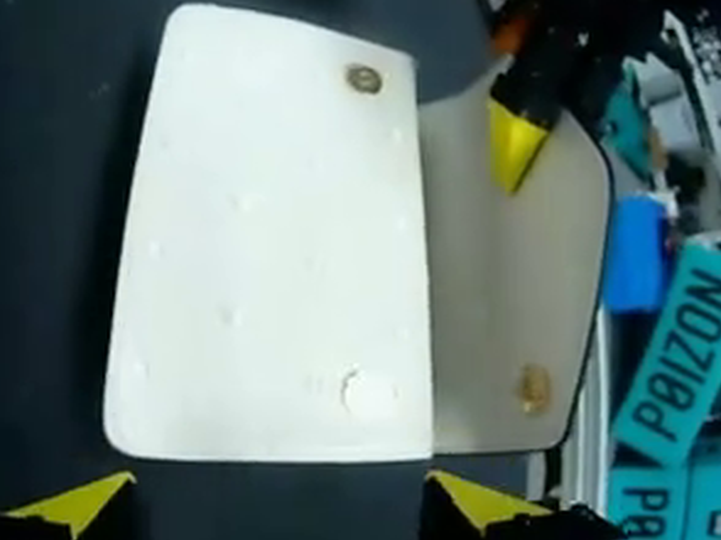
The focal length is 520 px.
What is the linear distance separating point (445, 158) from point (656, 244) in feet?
2.26

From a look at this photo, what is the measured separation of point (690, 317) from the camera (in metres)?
0.71

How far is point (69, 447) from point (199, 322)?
8.9 centimetres

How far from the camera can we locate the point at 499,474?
46.6cm

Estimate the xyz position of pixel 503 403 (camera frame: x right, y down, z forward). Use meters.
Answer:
(0.062, 0.056, 0.211)

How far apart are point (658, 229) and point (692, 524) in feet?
1.69

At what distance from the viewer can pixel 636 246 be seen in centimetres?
78.4

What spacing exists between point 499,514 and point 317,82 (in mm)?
203

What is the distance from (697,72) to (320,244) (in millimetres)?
2803

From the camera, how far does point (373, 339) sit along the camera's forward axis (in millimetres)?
210

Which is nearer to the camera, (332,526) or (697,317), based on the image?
(332,526)

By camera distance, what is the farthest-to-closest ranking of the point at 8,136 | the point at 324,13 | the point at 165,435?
1. the point at 324,13
2. the point at 8,136
3. the point at 165,435

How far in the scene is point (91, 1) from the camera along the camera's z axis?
0.23 meters

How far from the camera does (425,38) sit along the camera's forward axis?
0.48 m

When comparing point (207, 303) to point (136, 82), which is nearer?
point (207, 303)

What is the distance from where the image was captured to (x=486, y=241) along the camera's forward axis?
0.782 ft

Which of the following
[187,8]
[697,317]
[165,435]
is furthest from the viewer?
[697,317]

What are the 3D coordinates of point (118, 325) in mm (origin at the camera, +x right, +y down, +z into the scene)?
(-85, 19, 169)

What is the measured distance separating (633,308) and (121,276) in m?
0.83

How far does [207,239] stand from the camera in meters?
0.19

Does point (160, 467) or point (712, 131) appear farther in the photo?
point (712, 131)

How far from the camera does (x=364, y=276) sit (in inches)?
8.52

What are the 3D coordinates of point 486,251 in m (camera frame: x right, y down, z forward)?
(0.059, -0.009, 0.237)
